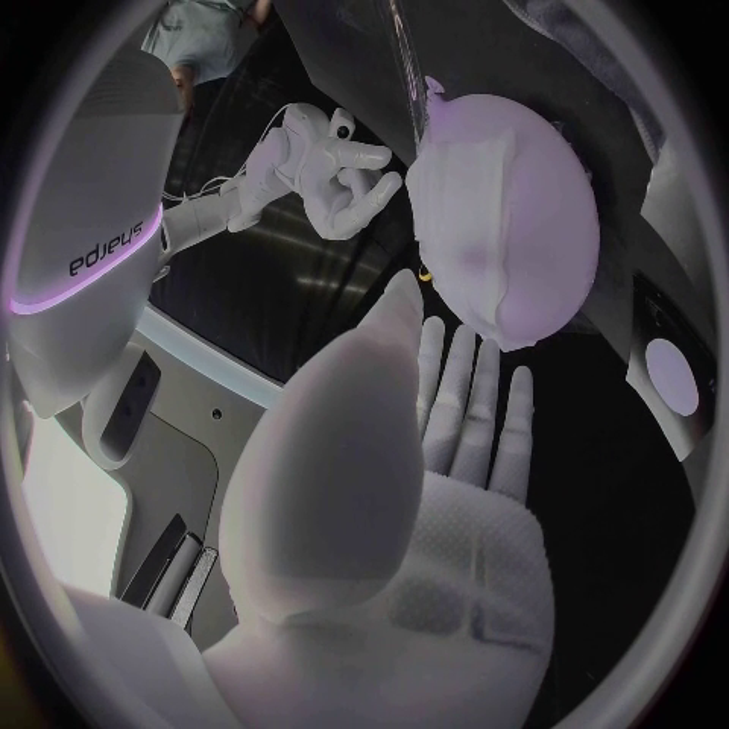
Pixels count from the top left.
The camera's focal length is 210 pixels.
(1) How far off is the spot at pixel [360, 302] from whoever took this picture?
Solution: 144 centimetres
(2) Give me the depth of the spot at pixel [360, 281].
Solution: 136 centimetres
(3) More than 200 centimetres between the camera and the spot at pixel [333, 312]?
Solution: no
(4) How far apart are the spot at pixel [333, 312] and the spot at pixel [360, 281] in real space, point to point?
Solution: 27 centimetres
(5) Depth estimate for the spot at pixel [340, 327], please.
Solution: 154 centimetres
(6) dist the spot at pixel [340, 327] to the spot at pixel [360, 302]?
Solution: 22 centimetres
